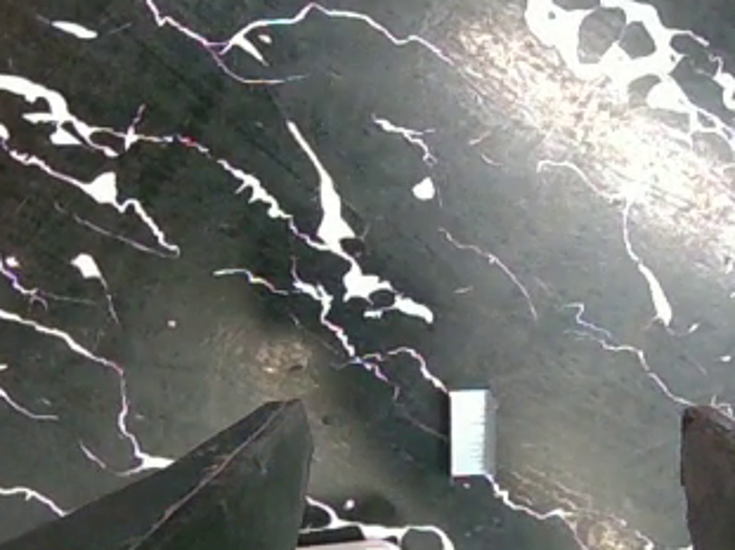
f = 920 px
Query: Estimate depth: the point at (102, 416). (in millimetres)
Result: I'd estimate 260 millimetres.
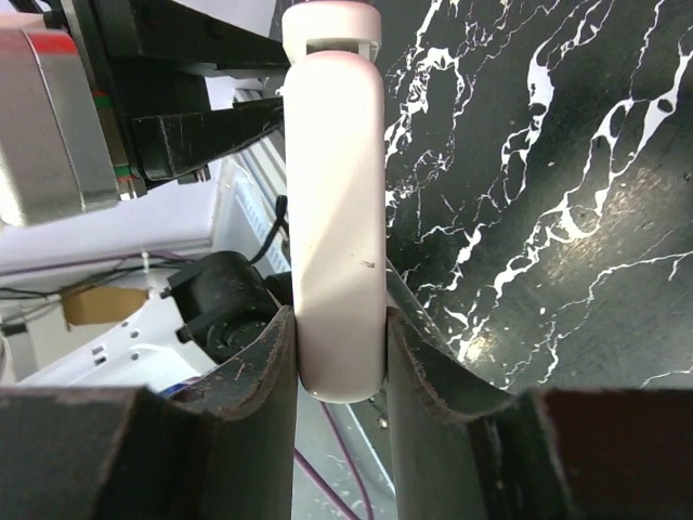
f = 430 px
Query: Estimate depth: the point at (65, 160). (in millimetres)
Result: I'd estimate 94 millimetres.
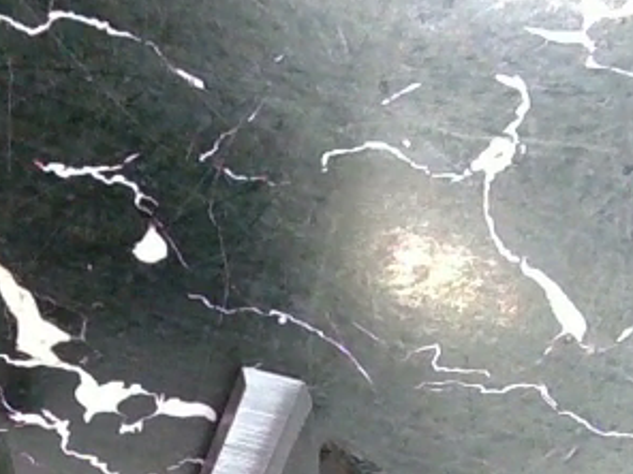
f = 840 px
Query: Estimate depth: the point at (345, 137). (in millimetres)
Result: I'd estimate 139 millimetres.
